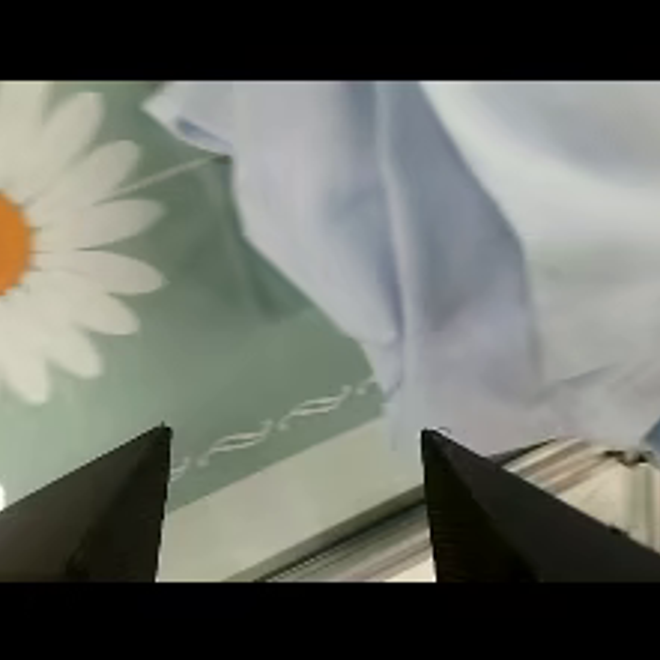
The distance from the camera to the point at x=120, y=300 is 249mm.
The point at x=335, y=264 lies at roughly 272mm from the camera.
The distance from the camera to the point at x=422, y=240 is 281mm.
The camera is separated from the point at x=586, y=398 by 348mm.
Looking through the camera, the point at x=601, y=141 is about 290mm away.
